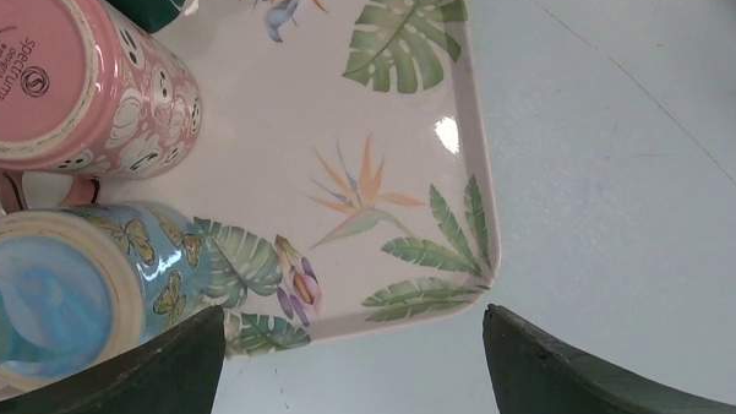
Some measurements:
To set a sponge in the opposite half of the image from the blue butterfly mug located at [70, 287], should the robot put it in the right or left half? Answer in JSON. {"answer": "right"}
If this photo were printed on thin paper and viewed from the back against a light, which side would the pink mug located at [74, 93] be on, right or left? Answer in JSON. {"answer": "right"}
